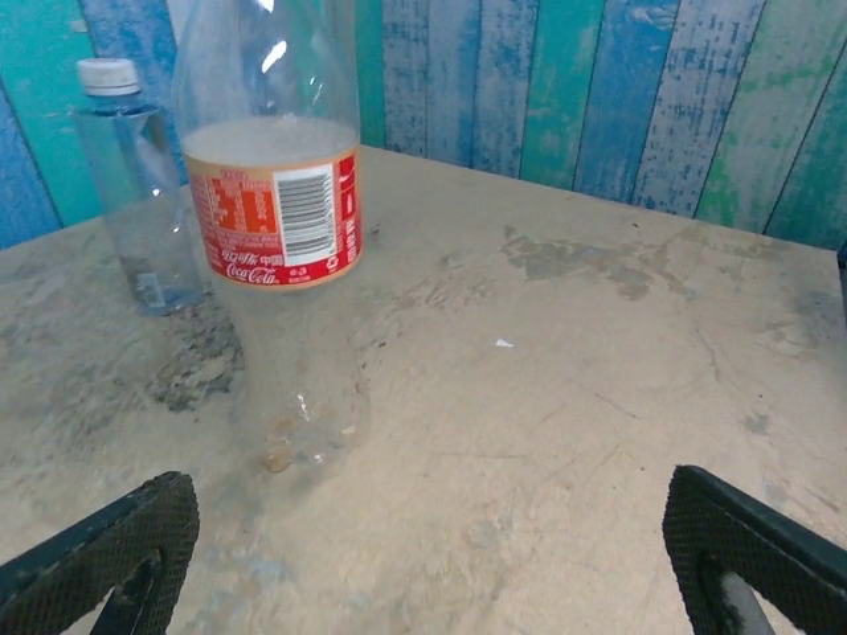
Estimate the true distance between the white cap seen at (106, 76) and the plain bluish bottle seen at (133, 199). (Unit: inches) about 3.1 inches
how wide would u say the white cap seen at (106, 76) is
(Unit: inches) about 0.9 inches
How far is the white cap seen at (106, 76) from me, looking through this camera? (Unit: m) about 0.321 meters
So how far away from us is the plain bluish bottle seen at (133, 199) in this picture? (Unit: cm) about 35.7 centimeters
